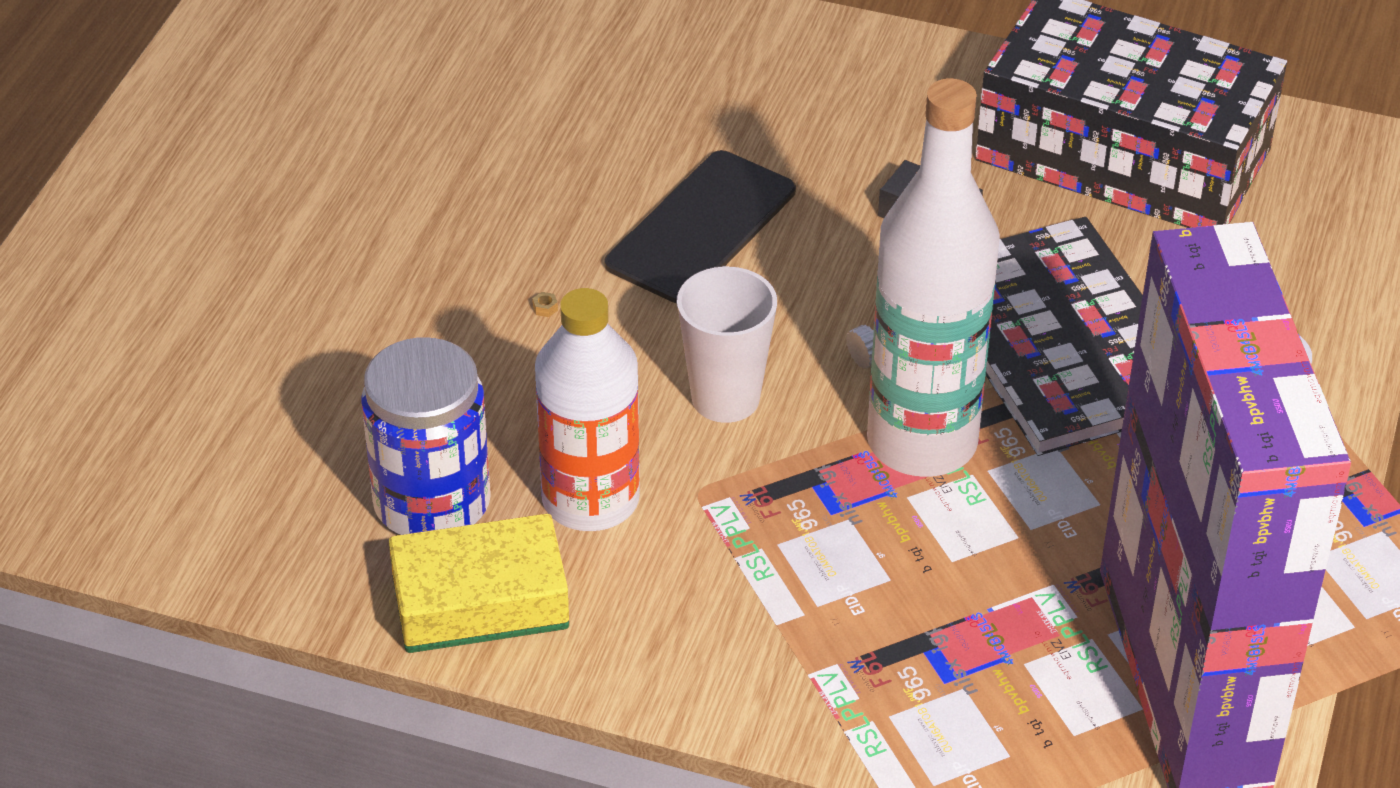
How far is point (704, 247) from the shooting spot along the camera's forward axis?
6.901ft

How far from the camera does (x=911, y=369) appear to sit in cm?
188.8

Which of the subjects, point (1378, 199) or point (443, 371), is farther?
point (1378, 199)

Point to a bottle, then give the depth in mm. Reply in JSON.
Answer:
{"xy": [934, 301], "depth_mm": 1840}

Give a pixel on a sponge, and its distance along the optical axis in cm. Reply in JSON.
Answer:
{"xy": [479, 583], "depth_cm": 183.7}

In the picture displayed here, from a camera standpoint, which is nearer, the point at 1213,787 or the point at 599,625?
the point at 1213,787

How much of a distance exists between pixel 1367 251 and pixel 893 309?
0.444m

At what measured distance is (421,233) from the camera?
2.125m

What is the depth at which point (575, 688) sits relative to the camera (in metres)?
1.828

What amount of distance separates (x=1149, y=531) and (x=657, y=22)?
728mm

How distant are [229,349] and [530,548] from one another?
0.315m

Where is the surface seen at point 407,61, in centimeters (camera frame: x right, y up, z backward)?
(-22.8, 25.9, -226.4)

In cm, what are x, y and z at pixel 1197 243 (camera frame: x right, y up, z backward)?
(28.7, 8.7, -167.5)

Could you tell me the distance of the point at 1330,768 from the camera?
9.128ft

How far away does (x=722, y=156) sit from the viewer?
7.132ft

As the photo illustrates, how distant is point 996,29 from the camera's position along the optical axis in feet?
11.731

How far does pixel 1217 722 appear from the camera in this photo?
5.592ft

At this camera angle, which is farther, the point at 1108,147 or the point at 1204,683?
the point at 1108,147

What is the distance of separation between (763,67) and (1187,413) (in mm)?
707
